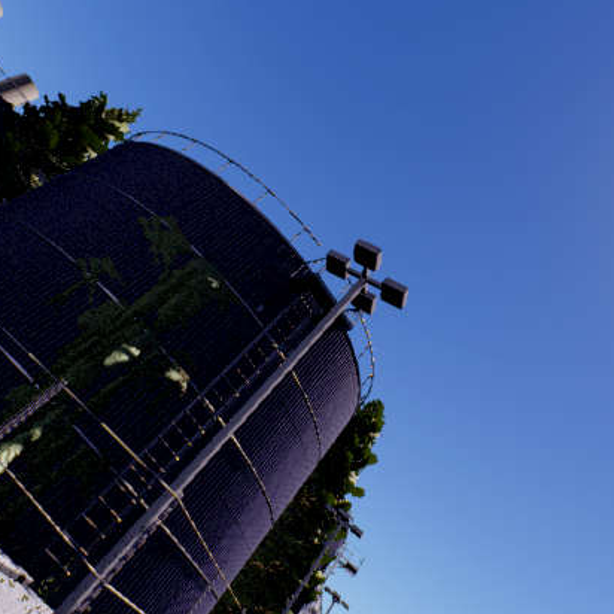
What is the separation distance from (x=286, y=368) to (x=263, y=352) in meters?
6.05

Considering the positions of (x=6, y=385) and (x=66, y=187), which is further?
(x=66, y=187)

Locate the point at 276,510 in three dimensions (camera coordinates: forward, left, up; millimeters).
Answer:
(19996, 1169, -7832)

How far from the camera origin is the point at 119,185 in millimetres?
17776

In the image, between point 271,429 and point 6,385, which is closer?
point 6,385

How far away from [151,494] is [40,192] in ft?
39.5

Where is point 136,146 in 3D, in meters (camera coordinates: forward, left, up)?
(20.10, 7.40, 7.03)

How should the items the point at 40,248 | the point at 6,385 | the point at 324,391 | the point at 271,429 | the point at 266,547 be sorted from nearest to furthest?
the point at 6,385, the point at 40,248, the point at 271,429, the point at 324,391, the point at 266,547

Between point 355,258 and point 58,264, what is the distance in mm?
9665

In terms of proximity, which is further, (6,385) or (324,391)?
(324,391)

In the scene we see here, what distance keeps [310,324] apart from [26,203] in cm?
1172

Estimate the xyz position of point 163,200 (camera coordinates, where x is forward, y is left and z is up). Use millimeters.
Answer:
(17383, 5313, 4018)

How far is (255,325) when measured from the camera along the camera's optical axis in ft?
55.9

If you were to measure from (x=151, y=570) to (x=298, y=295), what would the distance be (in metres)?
9.40

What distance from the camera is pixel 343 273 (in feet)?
43.5

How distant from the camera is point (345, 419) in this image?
2250 centimetres

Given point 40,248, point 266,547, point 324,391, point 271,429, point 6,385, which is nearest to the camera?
point 6,385

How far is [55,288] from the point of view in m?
14.9

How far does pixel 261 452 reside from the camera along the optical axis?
57.3 feet

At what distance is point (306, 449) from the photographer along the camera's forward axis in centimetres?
1981

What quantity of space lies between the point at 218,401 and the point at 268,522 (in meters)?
6.69

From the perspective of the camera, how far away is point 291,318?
17.9m

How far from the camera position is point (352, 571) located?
3893cm
